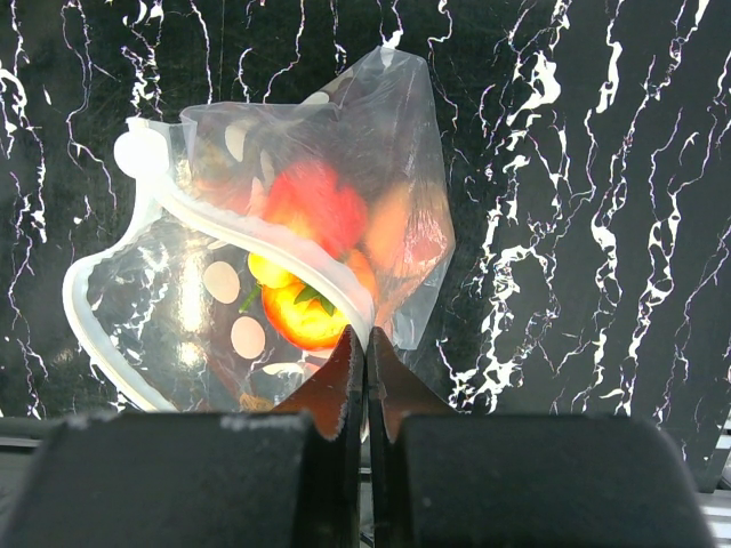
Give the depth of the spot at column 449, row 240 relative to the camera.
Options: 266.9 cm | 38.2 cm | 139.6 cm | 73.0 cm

38.2 cm

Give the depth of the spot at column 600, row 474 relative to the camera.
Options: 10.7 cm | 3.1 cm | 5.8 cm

3.1 cm

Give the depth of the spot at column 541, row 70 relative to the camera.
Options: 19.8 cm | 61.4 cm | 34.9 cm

34.9 cm

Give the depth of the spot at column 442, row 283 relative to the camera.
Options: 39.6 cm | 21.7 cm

39.6 cm

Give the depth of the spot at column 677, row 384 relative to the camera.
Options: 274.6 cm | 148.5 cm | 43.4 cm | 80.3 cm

43.4 cm

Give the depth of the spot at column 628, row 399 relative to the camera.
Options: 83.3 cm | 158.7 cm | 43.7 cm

43.7 cm

